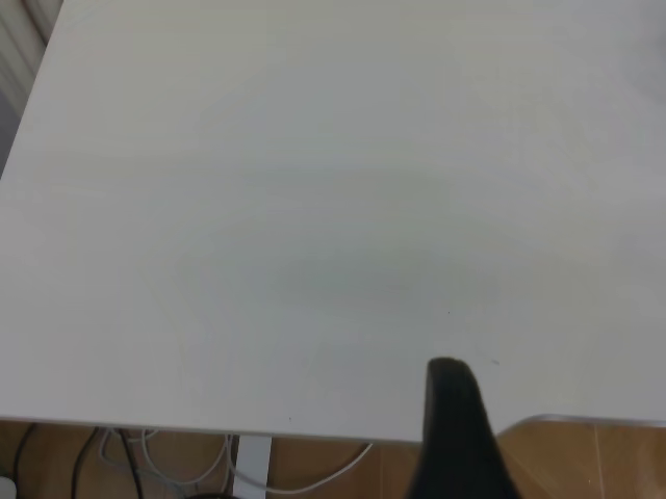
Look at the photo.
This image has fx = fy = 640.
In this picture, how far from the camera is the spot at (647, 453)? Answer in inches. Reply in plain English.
In camera coordinates, the spot at (647, 453) has a depth of 46.1 in.
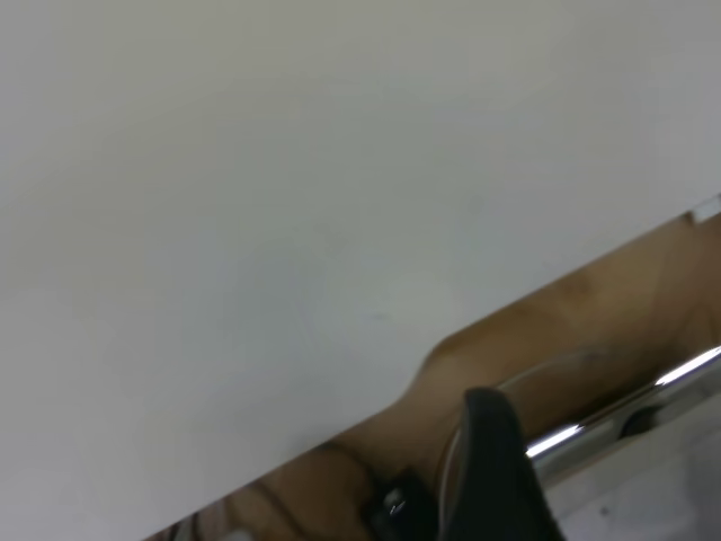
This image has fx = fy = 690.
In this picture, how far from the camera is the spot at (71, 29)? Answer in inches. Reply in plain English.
In camera coordinates, the spot at (71, 29) has a depth of 19.9 in.
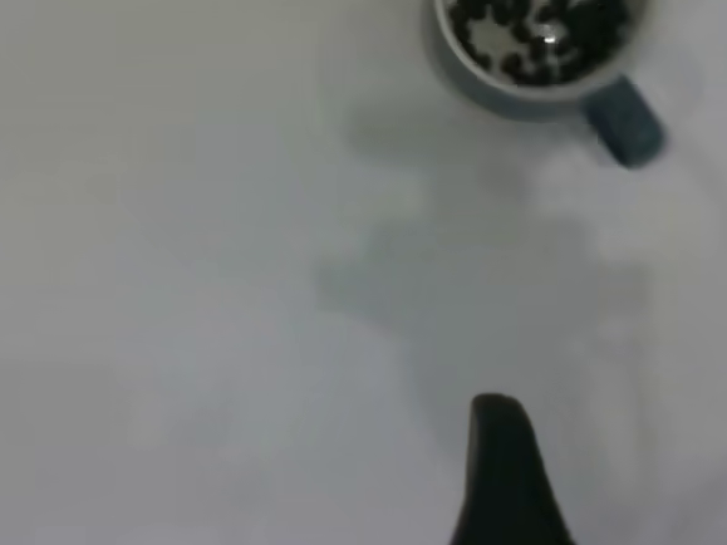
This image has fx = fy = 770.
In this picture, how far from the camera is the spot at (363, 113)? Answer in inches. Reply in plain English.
In camera coordinates, the spot at (363, 113) has a depth of 14.6 in.
